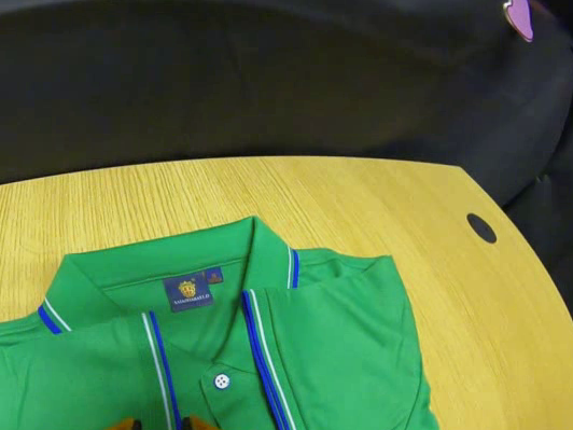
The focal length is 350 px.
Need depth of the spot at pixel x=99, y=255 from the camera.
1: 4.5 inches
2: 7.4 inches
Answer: 2
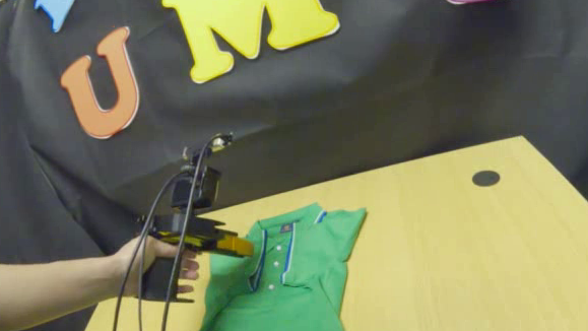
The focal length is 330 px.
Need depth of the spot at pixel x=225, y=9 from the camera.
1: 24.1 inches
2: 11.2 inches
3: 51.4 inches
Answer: 1
